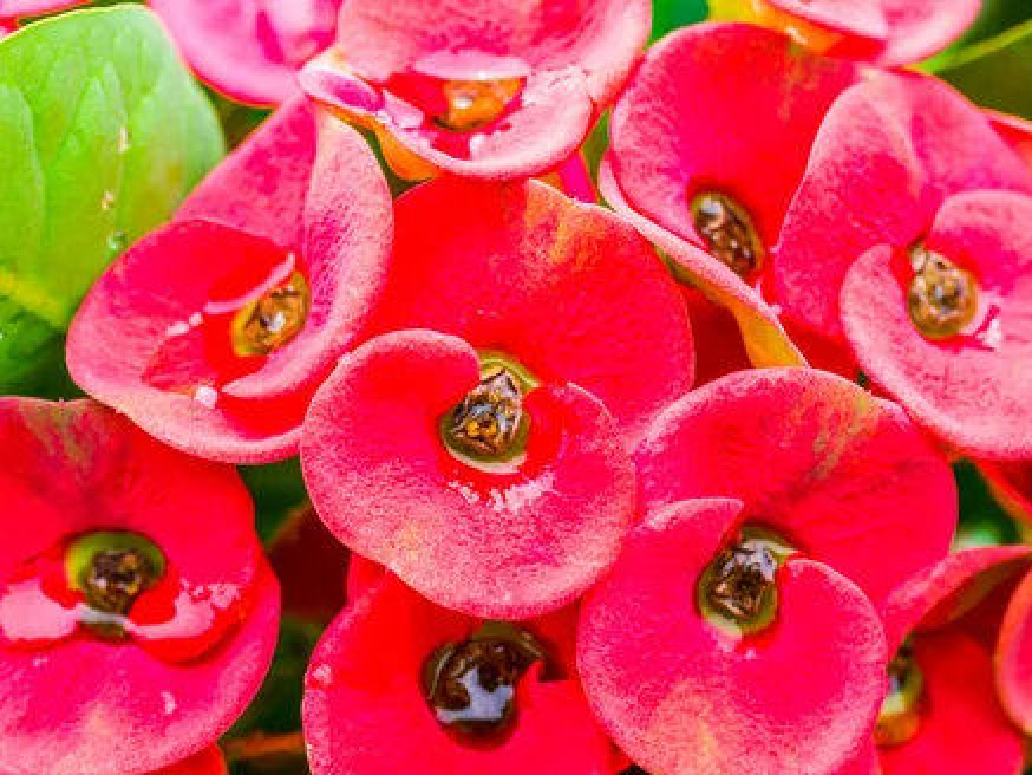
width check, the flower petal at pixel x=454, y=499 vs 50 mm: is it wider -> nope
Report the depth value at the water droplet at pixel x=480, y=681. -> 144 mm
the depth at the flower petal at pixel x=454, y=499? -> 137 mm
